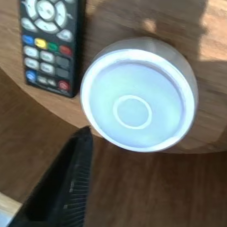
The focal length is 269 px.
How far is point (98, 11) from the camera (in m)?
0.213
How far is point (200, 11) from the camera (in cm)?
19.6
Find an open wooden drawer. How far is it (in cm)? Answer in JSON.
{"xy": [157, 214], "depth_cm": 21.3}
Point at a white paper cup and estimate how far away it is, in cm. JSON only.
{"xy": [138, 102], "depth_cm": 17.9}
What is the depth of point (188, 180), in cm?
23.7
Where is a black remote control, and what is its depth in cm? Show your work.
Position in the image: (47, 36)
Edges: (21, 39), (81, 39)
Span in the image = 81 - 21 = 60 px
Actual span ≈ 5.1 cm
Distance from the camera = focal length · actual span / span in the image = 269 · 5.1 / 60 = 22.9 cm
